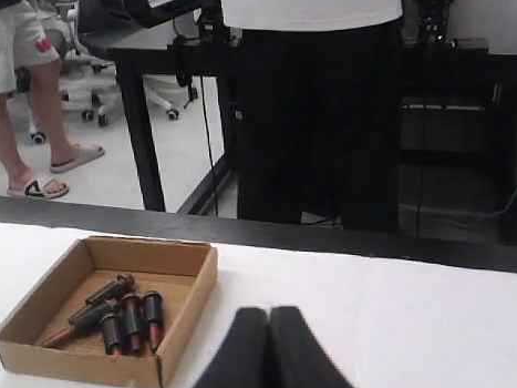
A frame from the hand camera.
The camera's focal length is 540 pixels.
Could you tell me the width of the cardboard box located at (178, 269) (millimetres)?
162 millimetres
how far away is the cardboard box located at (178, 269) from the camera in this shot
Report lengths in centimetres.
58.4 centimetres
